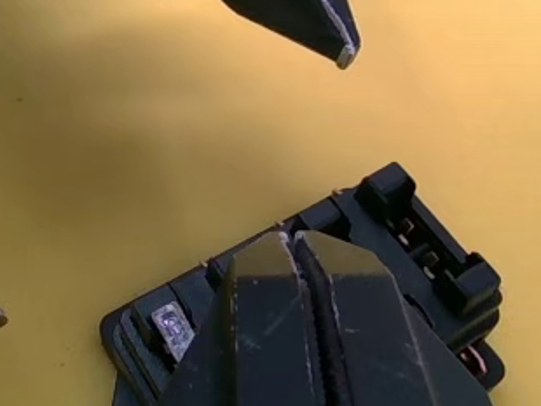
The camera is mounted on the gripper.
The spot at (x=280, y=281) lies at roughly 3.0 inches from the camera.
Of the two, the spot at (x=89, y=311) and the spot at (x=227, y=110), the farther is the spot at (x=227, y=110).
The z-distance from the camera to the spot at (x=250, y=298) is 2.9 inches.
